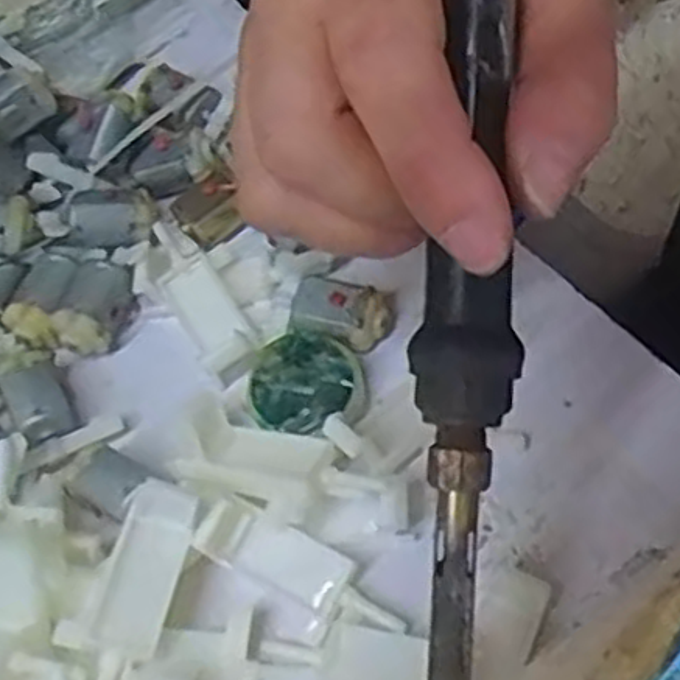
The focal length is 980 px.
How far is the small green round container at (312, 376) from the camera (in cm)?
28.6
